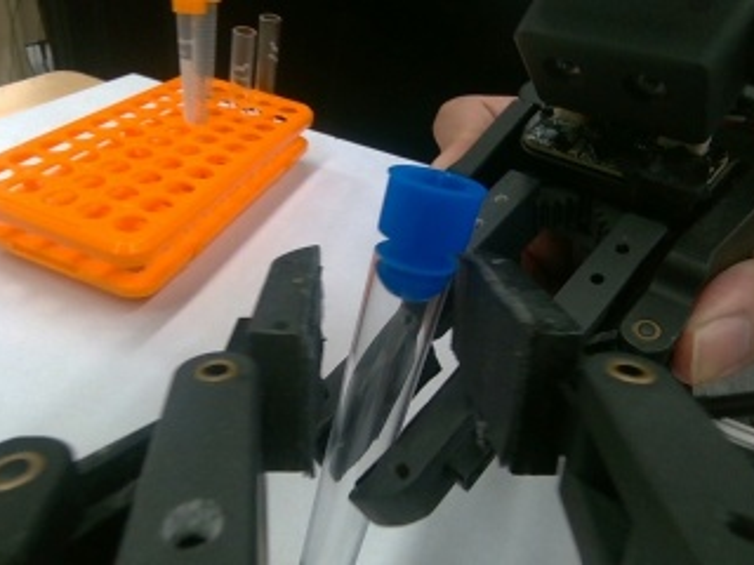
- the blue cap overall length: 2 cm.
